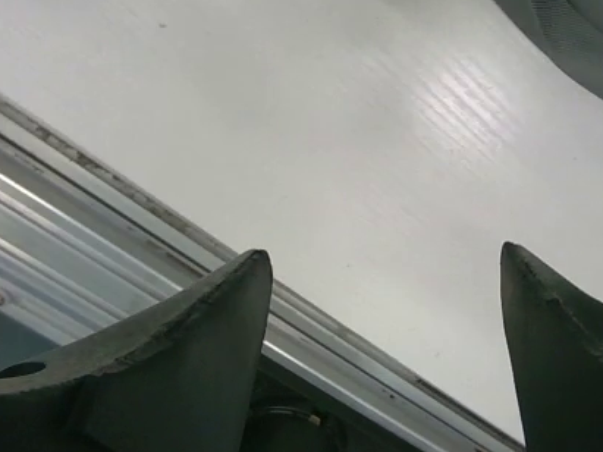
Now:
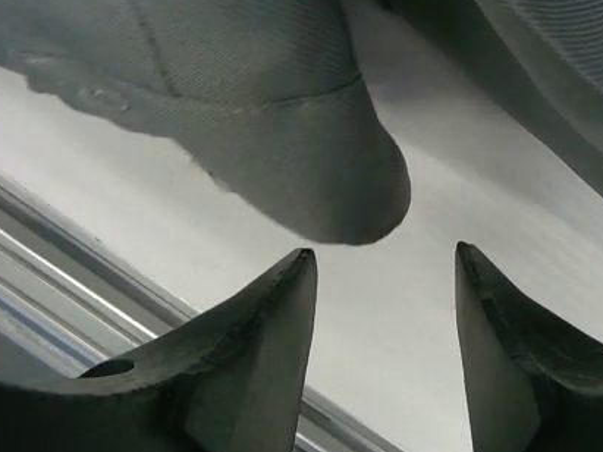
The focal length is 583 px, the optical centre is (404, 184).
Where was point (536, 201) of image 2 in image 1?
[437, 26]
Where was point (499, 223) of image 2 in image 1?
[404, 47]
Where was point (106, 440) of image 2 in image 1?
on the gripper
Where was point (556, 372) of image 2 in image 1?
on the gripper
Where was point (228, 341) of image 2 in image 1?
on the gripper
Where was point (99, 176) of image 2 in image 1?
out of view
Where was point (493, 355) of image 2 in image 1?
on the gripper
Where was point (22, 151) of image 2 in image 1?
out of view
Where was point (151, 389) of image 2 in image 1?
on the gripper
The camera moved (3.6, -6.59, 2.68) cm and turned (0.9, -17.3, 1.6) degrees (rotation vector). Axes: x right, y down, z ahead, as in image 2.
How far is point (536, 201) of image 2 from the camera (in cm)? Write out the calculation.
Same point in image 1: (437, 26)
Lens distortion: small
With the camera's turn undone = (437, 26) rotated by (-0.9, 17.3, -1.6) degrees = (617, 22)
Parallax in y = 22 - 201 = -179 px
Pixels from centre = 22 - 184 = -162 px
Depth = (focal length * move down - pixels from centre * move ahead) / parallax = (583 * (-6.59) - (-162) * 2.68) / (-179) = (-3841.97 - (-434.16)) / (-179) = -3407.81 / (-179) = 19.0 cm
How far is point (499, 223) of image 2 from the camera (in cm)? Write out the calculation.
Same point in image 1: (404, 47)
Lens distortion: small
With the camera's turn undone = (404, 47) rotated by (-0.9, 17.3, -1.6) degrees = (581, 48)
Parallax in y = 48 - 223 = -175 px
Pixels from centre = 48 - 184 = -136 px
Depth = (focal length * move down - pixels from centre * move ahead) / parallax = (583 * (-6.59) - (-136) * 2.68) / (-175) = (-3841.97 - (-364.48)) / (-175) = -3477.49 / (-175) = 19.9 cm
